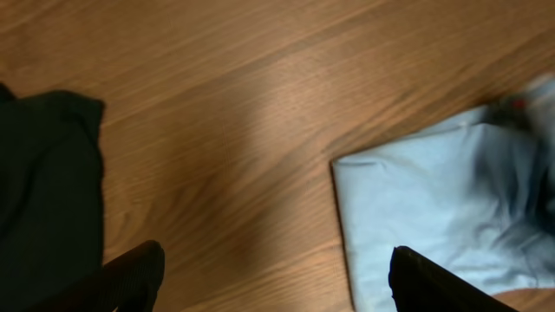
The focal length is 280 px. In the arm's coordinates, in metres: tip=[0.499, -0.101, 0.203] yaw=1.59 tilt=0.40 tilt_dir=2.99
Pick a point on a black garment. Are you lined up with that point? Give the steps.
Black garment: pixel (50, 160)
Spot straight below the gripper: (263, 175)
Error right in the image ≈ -0.209 m
Error up in the image ≈ 0.017 m
Image right, in the arm's axes = (cos(yaw), sin(yaw)) = (cos(1.59), sin(1.59)) = (-0.019, 1.000)
Image up, in the arm's axes = (-sin(yaw), cos(yaw)) = (-1.000, -0.019)
Move = error right * image right + error up * image up = -0.209 * (-0.019, 1.000) + 0.017 * (-1.000, -0.019) = (-0.013, -0.209) m
Target = tip + move = (0.499, -0.101) + (-0.013, -0.209) = (0.486, -0.310) m
Length of the move = sqrt((-0.013)^2 + (-0.209)^2) = 0.209 m
Lined up (within 0.02 m)? 0.209 >= 0.02, so no
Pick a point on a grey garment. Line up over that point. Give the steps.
Grey garment: pixel (438, 190)
Spot straight below the gripper: (263, 175)
Error right in the image ≈ 0.195 m
Error up in the image ≈ -0.017 m
Image right, in the arm's axes = (cos(yaw), sin(yaw)) = (cos(1.59), sin(1.59)) = (-0.019, 1.000)
Image up, in the arm's axes = (-sin(yaw), cos(yaw)) = (-1.000, -0.019)
Move = error right * image right + error up * image up = 0.195 * (-0.019, 1.000) + (-0.017) * (-1.000, -0.019) = (0.013, 0.195) m
Target = tip + move = (0.499, -0.101) + (0.013, 0.195) = (0.512, 0.094) m
Length of the move = sqrt(0.013^2 + 0.195^2) = 0.195 m
Already lined up (within 0.02 m)? 0.195 >= 0.02, so no
